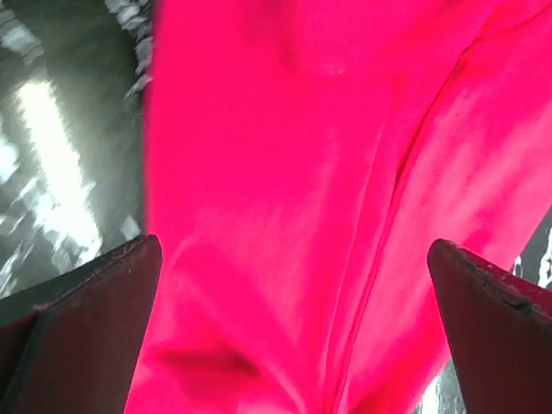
Question: Compute the lateral displacement of the red cloth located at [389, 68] from the center of the fingertips.
(A) left 43 mm
(B) right 43 mm
Answer: B

Question: The red cloth: still ahead of the fingertips after they advance 170 mm in the direction they face?
(A) No
(B) Yes
Answer: A

